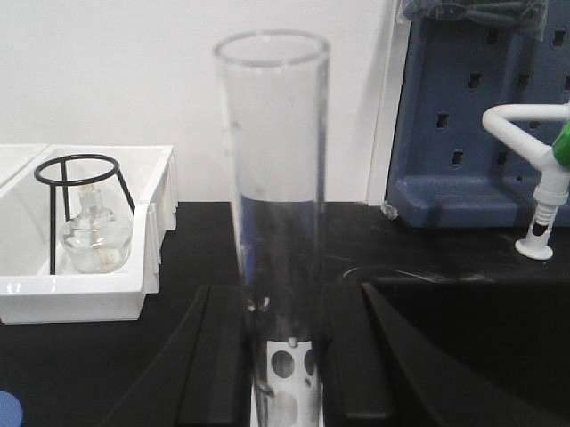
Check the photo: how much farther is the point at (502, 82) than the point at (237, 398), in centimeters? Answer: 53.6 centimeters.
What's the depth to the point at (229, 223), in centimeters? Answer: 63.1 centimeters.
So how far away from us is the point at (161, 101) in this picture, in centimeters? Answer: 62.2 centimeters.
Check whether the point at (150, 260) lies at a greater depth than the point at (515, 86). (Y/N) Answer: N.
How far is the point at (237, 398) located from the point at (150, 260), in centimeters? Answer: 39.6 centimeters.
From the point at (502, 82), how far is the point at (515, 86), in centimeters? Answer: 2.0 centimeters.
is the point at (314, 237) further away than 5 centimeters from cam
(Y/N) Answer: Y.
